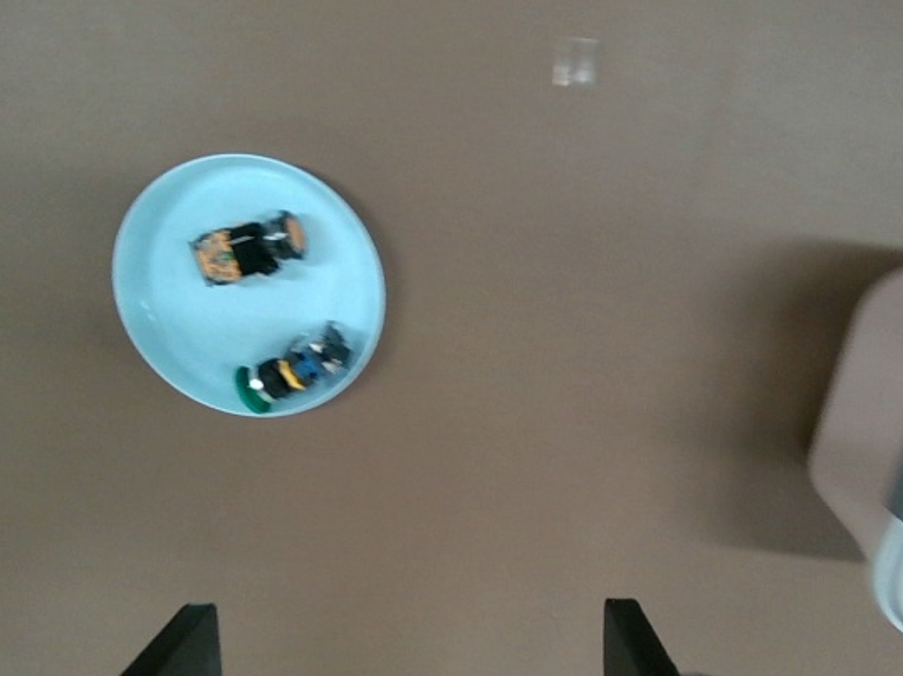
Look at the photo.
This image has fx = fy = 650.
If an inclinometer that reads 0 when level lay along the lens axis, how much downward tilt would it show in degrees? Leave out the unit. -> 74
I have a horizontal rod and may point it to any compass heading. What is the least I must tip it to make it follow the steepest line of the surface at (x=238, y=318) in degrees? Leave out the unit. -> 1
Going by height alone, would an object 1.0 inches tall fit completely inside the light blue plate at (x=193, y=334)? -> No.
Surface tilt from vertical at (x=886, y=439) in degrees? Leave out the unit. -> 15
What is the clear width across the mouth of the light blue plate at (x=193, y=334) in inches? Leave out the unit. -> 7.0
